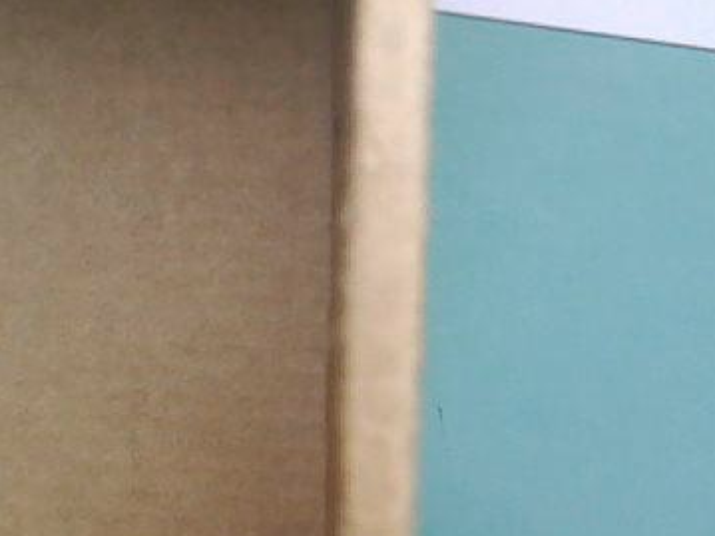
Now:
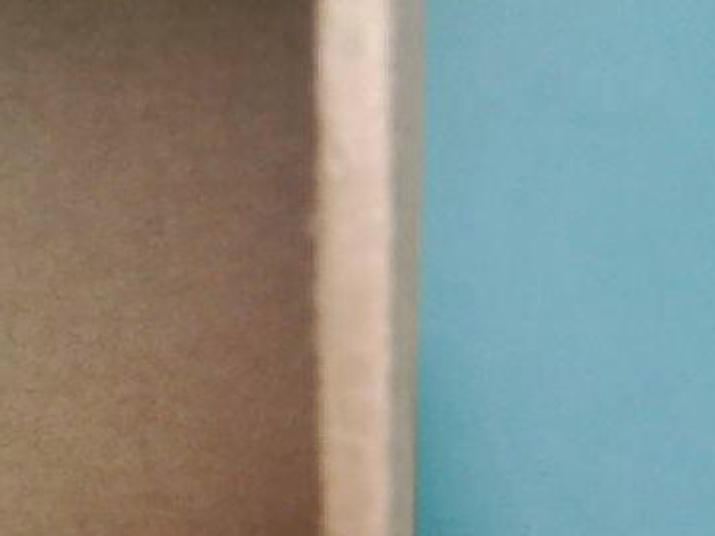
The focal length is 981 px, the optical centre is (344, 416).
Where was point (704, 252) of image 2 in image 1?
hidden
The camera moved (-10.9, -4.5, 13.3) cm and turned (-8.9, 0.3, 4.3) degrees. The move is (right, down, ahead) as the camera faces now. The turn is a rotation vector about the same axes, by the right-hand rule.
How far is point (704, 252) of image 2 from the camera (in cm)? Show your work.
Same point in image 1: hidden, so can't triangulate
Depth ≈ 31.1 cm
